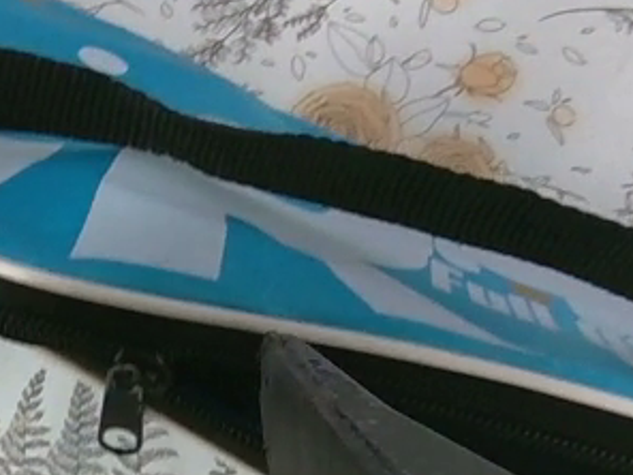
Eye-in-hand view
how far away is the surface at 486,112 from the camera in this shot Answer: Roughly 350 millimeters from the viewpoint.
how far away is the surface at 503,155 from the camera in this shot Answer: Roughly 346 millimeters from the viewpoint.
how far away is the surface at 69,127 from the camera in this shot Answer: Roughly 214 millimeters from the viewpoint.
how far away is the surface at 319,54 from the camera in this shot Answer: Roughly 354 millimeters from the viewpoint.
